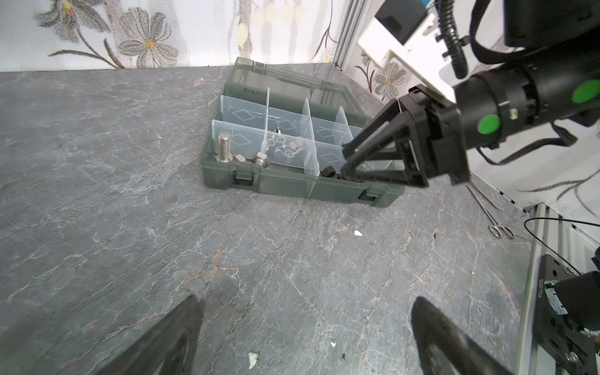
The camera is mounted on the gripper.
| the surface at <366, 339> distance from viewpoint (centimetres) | 22 |
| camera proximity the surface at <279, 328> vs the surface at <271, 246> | surface at <279, 328> |
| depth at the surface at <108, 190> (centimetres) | 24 |
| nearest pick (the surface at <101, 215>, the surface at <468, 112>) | surface at <468, 112> |
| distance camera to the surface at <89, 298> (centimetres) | 18 |
